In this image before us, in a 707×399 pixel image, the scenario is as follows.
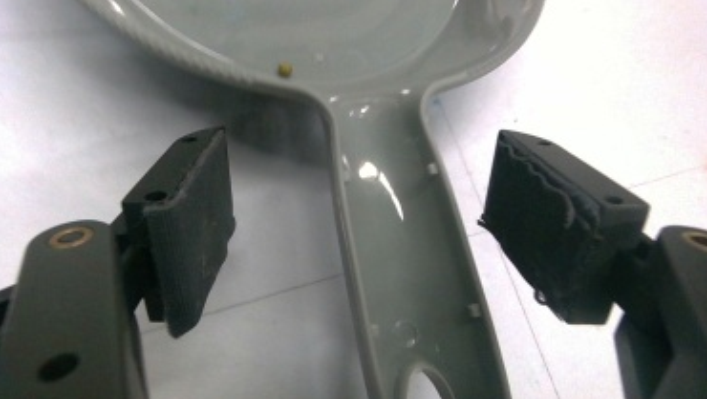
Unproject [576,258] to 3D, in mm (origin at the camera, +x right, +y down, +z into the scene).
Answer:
(40, 11, 77)

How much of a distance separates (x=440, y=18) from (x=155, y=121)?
0.115 m

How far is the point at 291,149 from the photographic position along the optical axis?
13.2 cm

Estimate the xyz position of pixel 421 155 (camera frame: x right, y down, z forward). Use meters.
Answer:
(0.016, -0.010, 0.098)

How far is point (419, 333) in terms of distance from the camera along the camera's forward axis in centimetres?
8.2

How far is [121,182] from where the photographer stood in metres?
0.113

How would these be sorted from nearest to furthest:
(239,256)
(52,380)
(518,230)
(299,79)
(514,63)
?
(52,380), (518,230), (239,256), (299,79), (514,63)

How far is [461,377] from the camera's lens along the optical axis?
8.3 centimetres

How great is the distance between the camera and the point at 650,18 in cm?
20.6

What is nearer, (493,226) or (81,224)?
(81,224)

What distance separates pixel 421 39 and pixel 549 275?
0.358 feet

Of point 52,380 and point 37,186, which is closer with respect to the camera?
point 52,380

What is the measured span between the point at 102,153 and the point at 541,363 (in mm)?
147

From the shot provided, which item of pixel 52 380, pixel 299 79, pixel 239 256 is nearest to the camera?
pixel 52 380

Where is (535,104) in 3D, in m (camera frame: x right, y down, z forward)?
(0.072, -0.038, 0.167)

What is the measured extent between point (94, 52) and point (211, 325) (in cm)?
9.0

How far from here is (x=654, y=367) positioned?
65 millimetres

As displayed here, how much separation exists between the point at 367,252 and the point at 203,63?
63mm

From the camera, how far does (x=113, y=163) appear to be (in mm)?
114

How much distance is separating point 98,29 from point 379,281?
0.117 meters

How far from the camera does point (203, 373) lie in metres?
0.105

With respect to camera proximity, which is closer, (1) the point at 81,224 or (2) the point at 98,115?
(1) the point at 81,224

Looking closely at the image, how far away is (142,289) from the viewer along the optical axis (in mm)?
72
